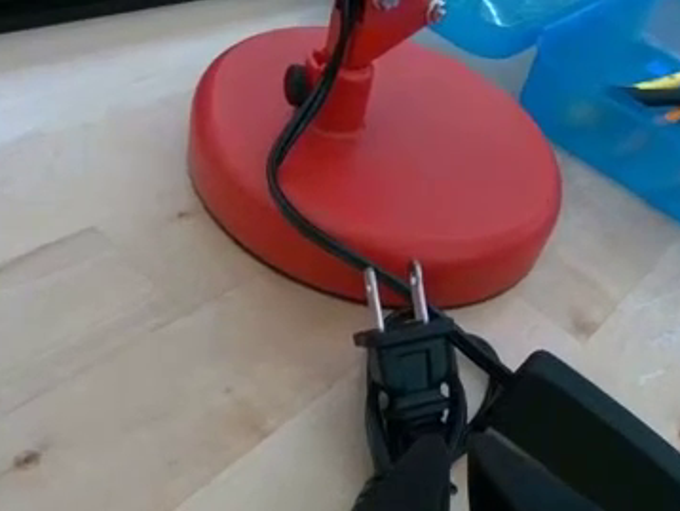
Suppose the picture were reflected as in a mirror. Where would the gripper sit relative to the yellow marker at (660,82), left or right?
right
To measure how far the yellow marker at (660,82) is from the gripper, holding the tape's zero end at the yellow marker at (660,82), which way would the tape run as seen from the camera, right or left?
left
